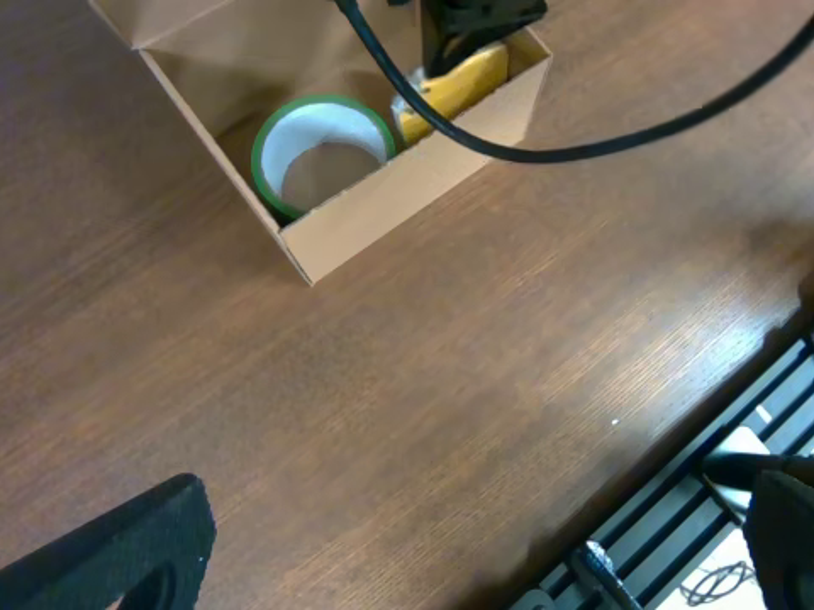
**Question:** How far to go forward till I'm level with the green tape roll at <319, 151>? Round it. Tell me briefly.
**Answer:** About 34 centimetres.

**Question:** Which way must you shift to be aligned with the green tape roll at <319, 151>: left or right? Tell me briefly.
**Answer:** Should be left.

